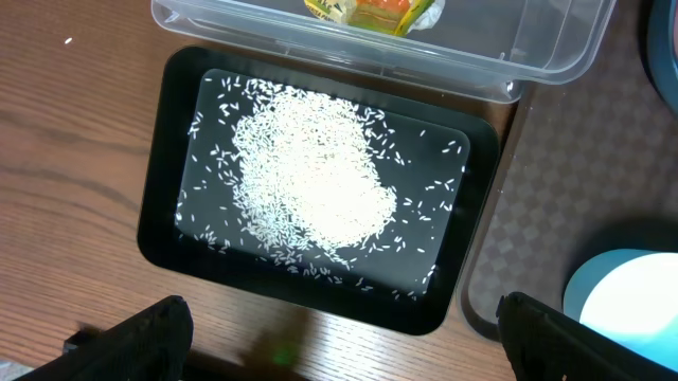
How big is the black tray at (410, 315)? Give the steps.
Real size ≈ 28.6 cm
Edge pixels: (151, 148), (472, 233)
Size in pixels = √((472 - 151)² + (233 - 148)²) = 332 px
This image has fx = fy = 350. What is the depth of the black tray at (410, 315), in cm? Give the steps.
Distance = focal length · real size / size in pixels = 350 · 28.6 / 332 = 30.2 cm
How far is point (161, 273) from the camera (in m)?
0.337
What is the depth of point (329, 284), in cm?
32.7
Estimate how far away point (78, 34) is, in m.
0.313
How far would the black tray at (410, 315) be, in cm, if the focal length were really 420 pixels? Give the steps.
Distance = focal length · real size / size in pixels = 420 · 28.6 / 332 = 36.2 cm
